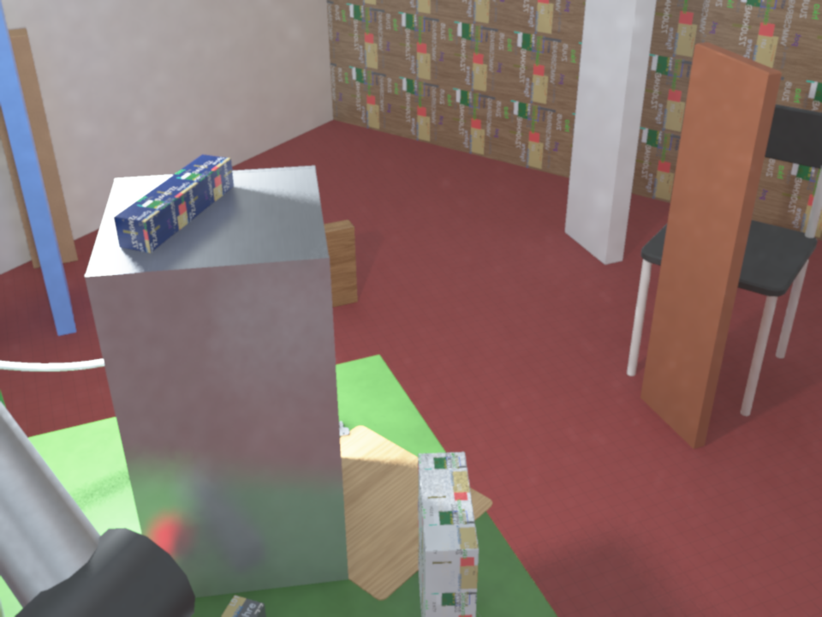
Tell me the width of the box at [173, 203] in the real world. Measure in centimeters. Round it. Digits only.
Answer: 5
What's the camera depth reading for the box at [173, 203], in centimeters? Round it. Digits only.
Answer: 104
